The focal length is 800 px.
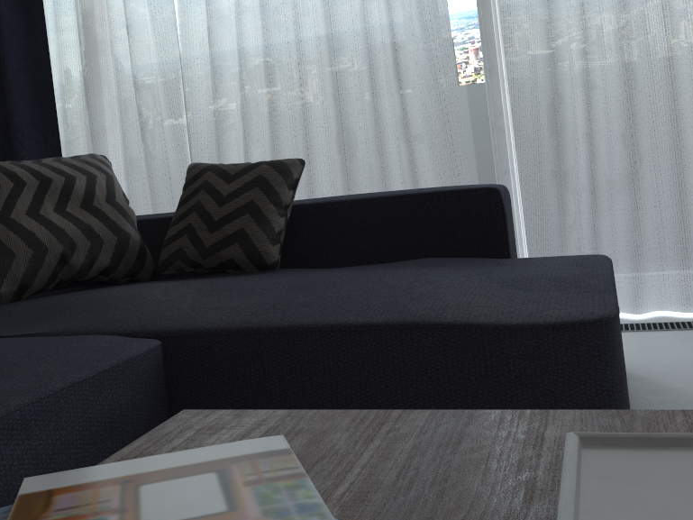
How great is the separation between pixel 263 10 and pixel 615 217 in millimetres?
1496

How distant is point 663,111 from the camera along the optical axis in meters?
2.63

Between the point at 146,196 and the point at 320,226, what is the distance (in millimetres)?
1218

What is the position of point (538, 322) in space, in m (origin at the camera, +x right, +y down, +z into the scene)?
(0.33, 0.10, 1.42)

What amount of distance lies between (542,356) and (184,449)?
0.82 meters

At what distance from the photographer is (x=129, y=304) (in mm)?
1834

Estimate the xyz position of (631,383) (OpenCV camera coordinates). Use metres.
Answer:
(0.68, 0.29, 2.01)

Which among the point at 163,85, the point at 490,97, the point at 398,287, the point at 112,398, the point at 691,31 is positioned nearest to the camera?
the point at 112,398

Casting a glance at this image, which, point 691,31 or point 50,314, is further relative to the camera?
point 691,31

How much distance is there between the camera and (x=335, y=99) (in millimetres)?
2959

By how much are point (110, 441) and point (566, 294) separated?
907mm

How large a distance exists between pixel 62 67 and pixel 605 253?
7.61 feet

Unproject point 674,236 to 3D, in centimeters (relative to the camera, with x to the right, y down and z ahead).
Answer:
(107, -8, 267)

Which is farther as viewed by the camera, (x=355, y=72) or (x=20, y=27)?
(x=20, y=27)

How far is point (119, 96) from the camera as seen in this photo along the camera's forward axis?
3.25m

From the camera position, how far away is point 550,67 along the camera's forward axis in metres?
2.66

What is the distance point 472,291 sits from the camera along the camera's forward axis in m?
1.67

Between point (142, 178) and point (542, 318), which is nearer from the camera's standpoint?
point (542, 318)

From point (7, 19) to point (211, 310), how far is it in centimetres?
229

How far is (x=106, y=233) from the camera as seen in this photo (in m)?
2.37

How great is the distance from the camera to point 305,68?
3.01m

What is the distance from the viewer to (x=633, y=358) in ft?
7.36

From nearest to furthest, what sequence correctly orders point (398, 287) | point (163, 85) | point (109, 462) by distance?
1. point (109, 462)
2. point (398, 287)
3. point (163, 85)
